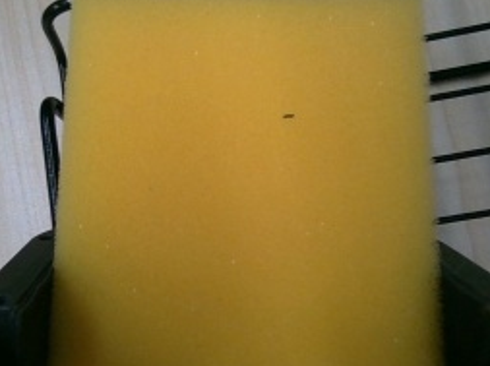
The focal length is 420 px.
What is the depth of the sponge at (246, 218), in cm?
6.9
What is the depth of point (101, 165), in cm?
6.8
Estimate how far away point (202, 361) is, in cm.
6.4
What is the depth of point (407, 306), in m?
0.066
